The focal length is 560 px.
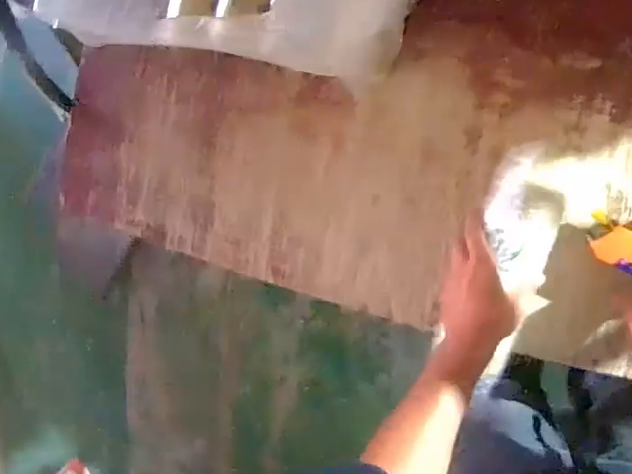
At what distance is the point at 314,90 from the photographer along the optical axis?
0.718m

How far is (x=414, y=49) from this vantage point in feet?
2.189

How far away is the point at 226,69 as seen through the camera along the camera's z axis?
775 millimetres

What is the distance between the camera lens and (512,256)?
0.570m

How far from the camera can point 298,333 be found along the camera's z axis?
1.657 m

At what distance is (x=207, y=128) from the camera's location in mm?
801

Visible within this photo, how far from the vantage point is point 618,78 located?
1.911 feet

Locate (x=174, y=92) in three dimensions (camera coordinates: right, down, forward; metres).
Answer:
(-0.230, -0.212, 0.820)

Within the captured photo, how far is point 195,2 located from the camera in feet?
2.253

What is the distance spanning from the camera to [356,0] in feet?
1.874

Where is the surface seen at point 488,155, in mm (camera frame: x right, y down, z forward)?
(210, -101, 654)
